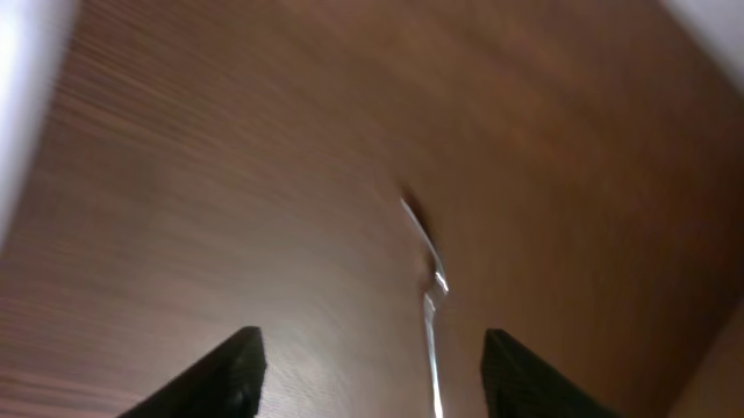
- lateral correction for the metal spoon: right
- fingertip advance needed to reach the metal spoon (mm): 157
